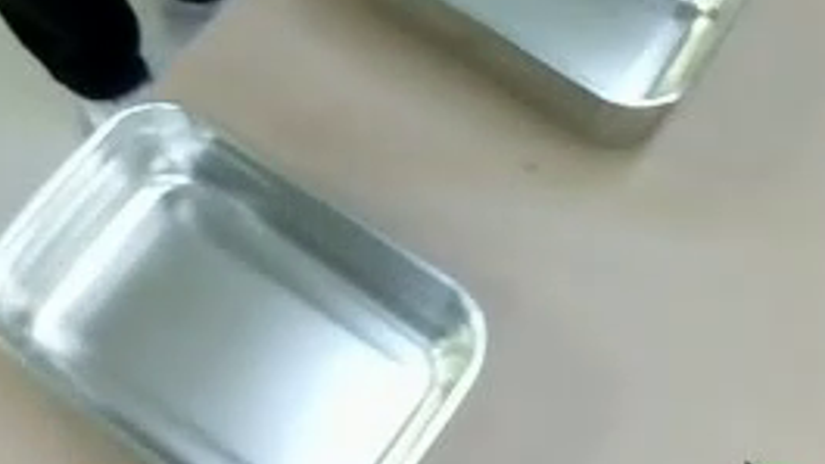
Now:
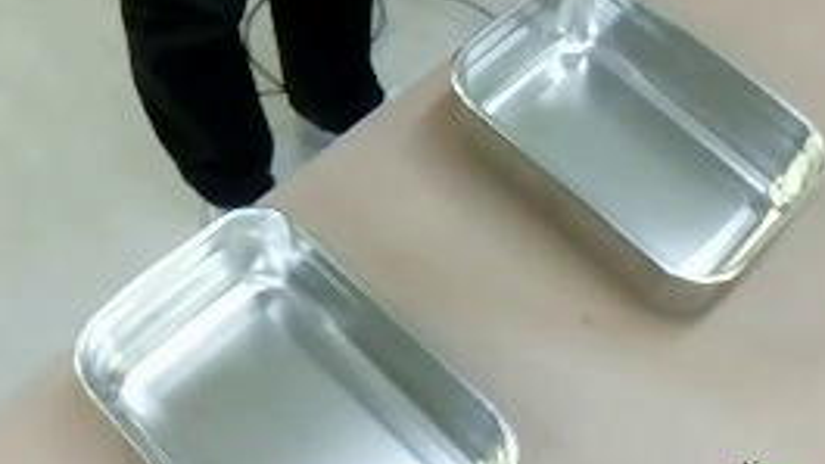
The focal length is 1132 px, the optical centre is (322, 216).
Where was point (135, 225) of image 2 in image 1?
[7, 136]
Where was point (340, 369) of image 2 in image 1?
[268, 261]
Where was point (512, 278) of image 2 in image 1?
[435, 132]
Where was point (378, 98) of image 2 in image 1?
out of view
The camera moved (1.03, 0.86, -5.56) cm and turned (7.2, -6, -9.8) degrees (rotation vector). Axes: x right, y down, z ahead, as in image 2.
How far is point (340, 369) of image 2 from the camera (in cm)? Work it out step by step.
In image 1: (268, 261)
Lens distortion: small
With the camera's turn undone = (268, 261) rotated by (-7.2, 6, 9.8) degrees = (367, 405)
Disparity in y = 405 - 369 = 36 px
Pixels from centre = 405 - 216 = 189 px
Depth = (focal length * move down - pixels from centre * move ahead) / disparity = (1132 * 0.86 - 189 * (-5.56)) / 36 = (973.52 - (-1050.84)) / 36 = 2024.36 / 36 = 56.2 cm
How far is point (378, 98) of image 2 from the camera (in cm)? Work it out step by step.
In image 1: out of view, so can't triangulate
Estimated depth ~ 162.7 cm
